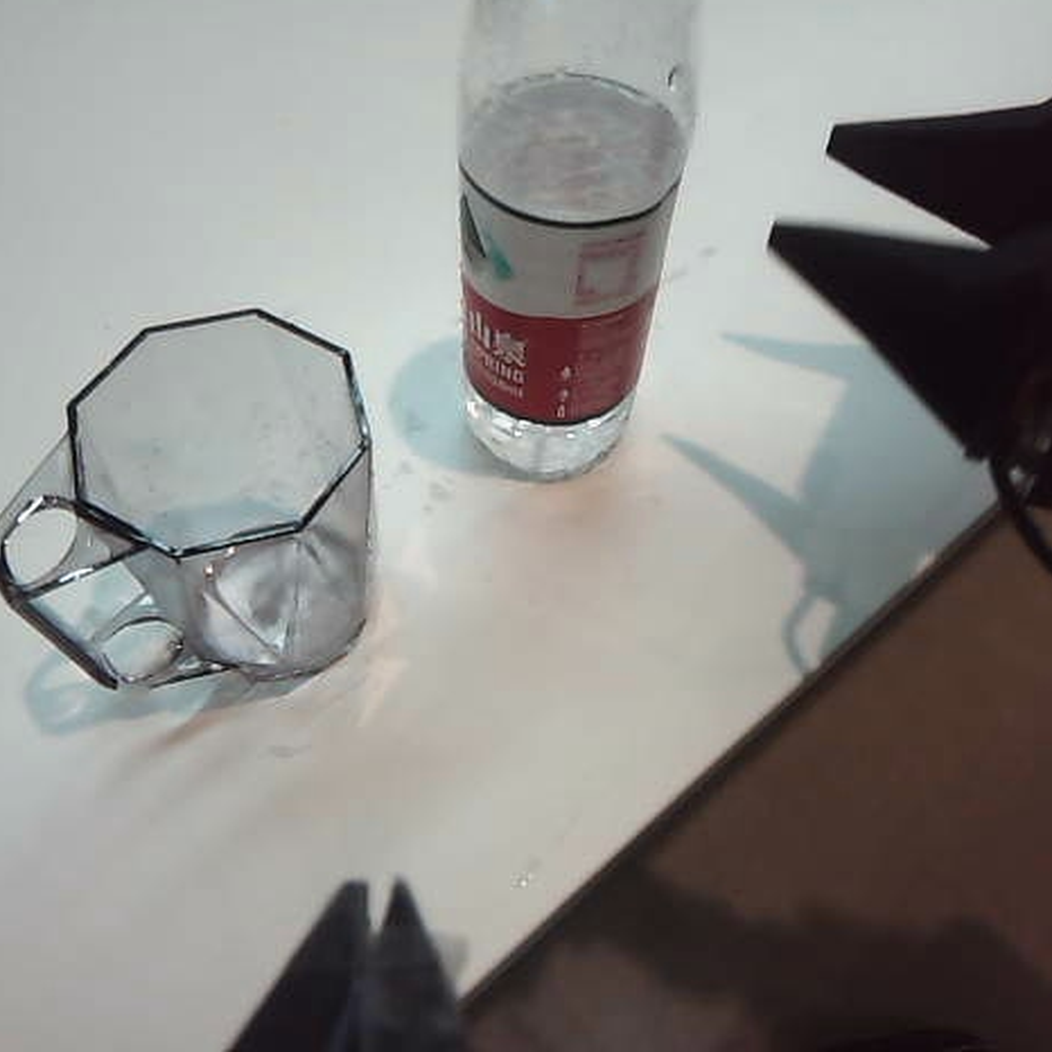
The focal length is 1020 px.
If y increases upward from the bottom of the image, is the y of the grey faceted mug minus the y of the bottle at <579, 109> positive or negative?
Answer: negative
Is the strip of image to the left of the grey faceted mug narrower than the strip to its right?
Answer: yes
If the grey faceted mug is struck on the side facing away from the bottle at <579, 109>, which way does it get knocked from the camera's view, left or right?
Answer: right
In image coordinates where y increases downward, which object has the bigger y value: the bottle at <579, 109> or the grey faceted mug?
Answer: the grey faceted mug
